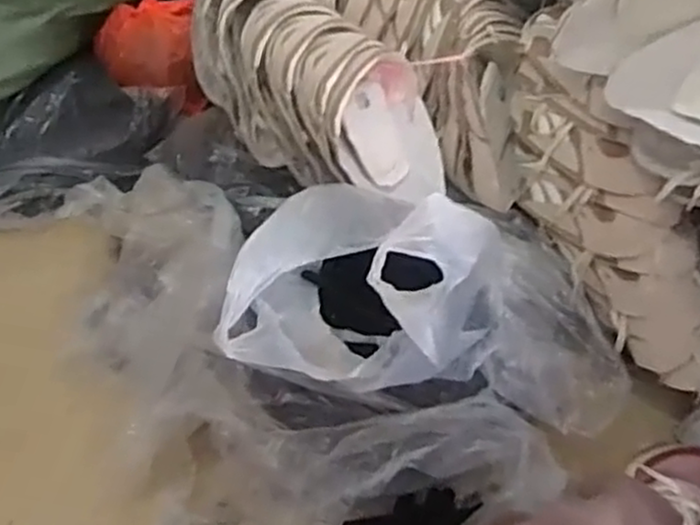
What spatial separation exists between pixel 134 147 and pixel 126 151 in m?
0.015

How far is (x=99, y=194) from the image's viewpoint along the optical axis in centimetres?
109.1

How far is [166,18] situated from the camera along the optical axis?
1.076 metres

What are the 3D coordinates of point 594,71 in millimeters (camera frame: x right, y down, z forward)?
(264, -210, 820)

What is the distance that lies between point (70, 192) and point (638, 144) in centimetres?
78.8

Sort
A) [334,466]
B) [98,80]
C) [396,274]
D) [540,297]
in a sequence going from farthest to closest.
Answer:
[98,80] > [540,297] > [334,466] > [396,274]

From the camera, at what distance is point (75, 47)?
1111 millimetres

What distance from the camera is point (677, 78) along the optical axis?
787mm

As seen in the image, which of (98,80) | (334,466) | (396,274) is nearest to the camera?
(396,274)

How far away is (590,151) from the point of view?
88.0cm

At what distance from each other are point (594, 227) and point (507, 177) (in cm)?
16.6

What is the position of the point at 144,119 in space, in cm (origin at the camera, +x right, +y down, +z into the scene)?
(-31.3, -21.7, 107.8)

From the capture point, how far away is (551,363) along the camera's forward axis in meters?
0.883

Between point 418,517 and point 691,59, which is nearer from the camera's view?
point 691,59

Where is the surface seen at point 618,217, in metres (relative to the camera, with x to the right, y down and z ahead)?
(0.301, -0.053, 0.859)

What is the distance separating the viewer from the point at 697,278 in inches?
34.20

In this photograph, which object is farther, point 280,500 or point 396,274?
point 280,500

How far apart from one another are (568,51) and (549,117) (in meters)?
0.113

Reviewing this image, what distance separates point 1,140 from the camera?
1.102m

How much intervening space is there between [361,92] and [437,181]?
149 millimetres

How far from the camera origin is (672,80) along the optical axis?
0.789m

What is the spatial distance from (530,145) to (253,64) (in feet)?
1.167
